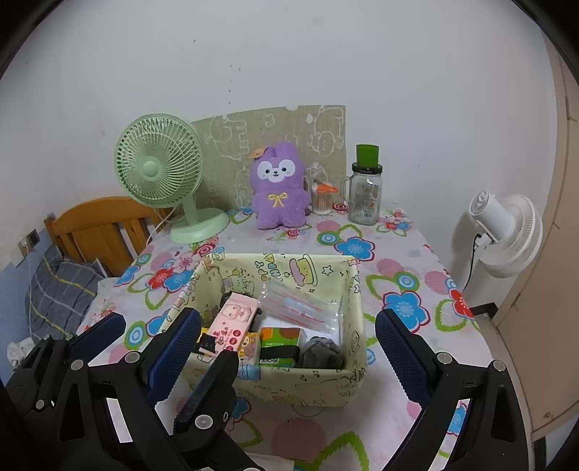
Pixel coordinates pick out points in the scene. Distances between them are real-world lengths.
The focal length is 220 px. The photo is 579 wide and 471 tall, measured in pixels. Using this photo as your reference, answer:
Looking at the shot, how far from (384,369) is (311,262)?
0.163m

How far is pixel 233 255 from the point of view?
283 millimetres

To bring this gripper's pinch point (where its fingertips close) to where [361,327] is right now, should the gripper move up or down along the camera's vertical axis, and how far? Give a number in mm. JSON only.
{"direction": "down", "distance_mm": 32}

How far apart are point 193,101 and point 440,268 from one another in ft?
2.364

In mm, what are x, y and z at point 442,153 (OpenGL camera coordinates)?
(469, 287, -510)

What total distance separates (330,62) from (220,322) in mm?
608

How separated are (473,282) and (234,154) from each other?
115.8cm

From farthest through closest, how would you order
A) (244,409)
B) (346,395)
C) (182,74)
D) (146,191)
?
(182,74) → (146,191) → (244,409) → (346,395)

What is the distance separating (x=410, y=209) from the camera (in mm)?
626

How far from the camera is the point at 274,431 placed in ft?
0.582

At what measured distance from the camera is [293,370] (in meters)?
0.150

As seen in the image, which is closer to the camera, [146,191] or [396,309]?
[396,309]

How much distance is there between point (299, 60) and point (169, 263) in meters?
0.587

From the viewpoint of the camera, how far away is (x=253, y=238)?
0.505 metres

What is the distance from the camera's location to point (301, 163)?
0.524 metres

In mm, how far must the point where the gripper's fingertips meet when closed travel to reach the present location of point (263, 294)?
164

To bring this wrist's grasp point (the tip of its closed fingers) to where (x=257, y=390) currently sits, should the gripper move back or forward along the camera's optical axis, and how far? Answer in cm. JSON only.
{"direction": "forward", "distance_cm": 5.0}

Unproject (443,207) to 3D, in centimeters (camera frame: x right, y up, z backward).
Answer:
(52.4, 13.8, -60.6)

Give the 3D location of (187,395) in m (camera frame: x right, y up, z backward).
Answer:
(-0.123, -0.182, -0.211)

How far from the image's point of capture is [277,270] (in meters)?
0.281

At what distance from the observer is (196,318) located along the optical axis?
0.335ft

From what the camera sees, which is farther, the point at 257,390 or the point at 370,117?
the point at 370,117

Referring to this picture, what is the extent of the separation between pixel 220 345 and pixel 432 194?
2.321 feet

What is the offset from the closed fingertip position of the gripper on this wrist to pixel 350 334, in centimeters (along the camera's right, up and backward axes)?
(5.7, -4.2, -5.9)

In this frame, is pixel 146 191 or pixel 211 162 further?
pixel 211 162

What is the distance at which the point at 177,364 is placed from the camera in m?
0.076

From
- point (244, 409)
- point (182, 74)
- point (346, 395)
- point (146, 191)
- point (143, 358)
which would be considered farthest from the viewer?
point (182, 74)
